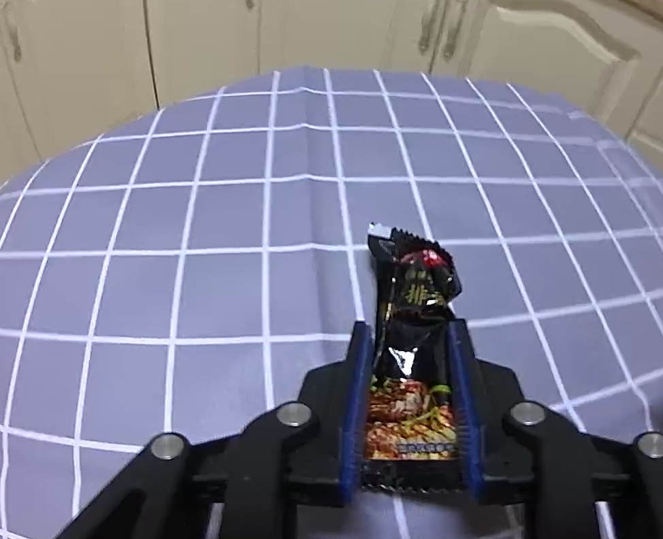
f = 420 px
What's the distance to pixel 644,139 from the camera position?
About 0.589 m.
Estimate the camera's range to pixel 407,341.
About 0.125 m.
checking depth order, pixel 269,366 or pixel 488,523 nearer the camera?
Pixel 488,523.
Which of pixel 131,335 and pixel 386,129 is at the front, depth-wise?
Pixel 131,335.
